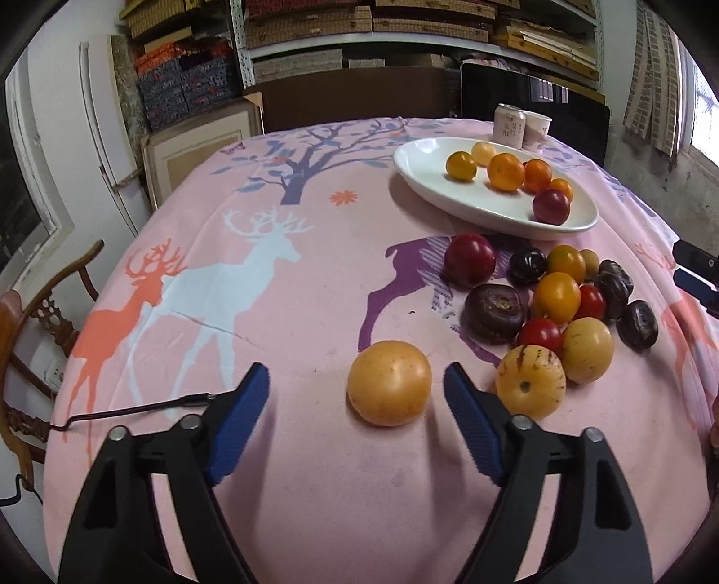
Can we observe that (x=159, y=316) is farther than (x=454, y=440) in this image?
Yes

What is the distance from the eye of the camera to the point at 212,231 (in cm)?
26.0

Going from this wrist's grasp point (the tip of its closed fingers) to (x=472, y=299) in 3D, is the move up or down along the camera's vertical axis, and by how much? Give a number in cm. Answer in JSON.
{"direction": "up", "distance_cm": 3.3}

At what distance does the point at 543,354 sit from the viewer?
108 millimetres

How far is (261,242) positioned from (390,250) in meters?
0.118

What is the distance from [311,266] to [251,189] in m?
0.198

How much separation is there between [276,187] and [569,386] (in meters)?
0.374

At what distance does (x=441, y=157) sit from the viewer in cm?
33.9

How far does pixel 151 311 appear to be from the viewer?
0.187 meters

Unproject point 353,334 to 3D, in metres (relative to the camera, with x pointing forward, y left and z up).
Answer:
(0.172, 0.001, -0.024)

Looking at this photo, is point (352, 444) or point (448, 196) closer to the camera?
point (352, 444)

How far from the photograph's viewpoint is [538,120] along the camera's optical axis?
377mm

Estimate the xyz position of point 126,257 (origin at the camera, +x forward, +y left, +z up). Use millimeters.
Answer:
(245, 273, 47)

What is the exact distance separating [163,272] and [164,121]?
137.3 centimetres

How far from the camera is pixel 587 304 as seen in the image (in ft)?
0.482

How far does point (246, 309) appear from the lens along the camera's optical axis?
0.618 feet

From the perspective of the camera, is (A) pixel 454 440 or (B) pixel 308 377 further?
(B) pixel 308 377

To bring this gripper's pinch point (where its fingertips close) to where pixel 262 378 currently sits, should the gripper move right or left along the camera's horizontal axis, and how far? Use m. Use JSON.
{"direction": "left", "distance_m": 0.038}

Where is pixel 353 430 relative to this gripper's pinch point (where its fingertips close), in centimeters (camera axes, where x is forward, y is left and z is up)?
(-0.1, 0.0, -3.4)

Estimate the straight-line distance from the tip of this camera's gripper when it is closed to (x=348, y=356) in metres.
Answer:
0.031

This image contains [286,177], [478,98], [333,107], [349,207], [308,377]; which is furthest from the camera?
[478,98]

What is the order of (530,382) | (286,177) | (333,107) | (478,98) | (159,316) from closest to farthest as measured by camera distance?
(530,382) → (159,316) → (286,177) → (333,107) → (478,98)

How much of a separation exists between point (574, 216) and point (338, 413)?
1.050 ft

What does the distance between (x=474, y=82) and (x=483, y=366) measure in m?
3.259

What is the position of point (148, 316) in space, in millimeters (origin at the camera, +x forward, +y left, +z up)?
(183, 172, -16)

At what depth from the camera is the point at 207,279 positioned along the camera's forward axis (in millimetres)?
211

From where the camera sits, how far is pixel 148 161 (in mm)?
940
